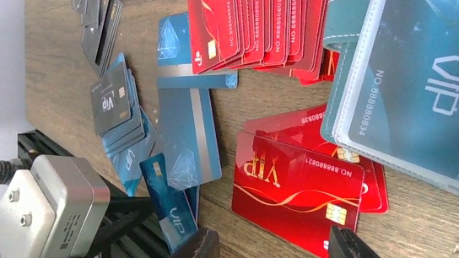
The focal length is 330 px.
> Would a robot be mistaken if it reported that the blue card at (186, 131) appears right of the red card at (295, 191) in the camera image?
yes
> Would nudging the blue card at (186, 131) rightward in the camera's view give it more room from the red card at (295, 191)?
no
